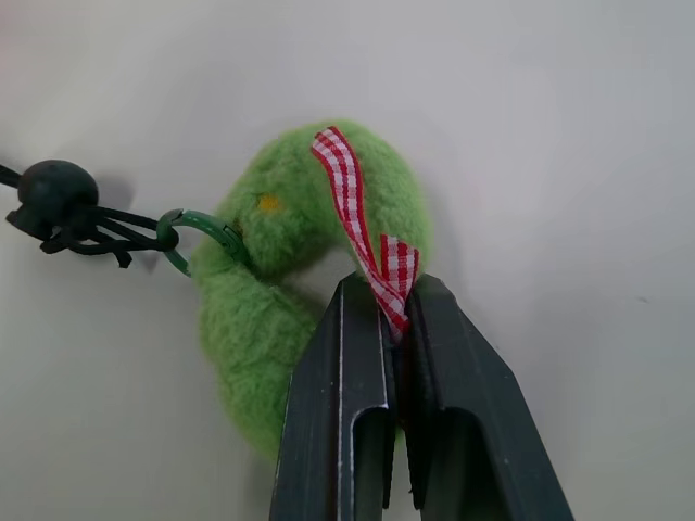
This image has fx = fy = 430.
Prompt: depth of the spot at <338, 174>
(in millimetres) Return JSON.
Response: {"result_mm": 86}

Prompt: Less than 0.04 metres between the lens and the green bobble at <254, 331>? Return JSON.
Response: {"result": false}

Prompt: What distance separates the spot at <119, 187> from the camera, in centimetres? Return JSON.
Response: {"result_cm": 11.4}

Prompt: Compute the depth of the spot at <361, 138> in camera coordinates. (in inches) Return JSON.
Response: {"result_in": 3.6}

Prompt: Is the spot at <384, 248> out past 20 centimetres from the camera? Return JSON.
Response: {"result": false}

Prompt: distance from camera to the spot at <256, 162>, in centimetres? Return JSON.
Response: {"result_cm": 10.0}

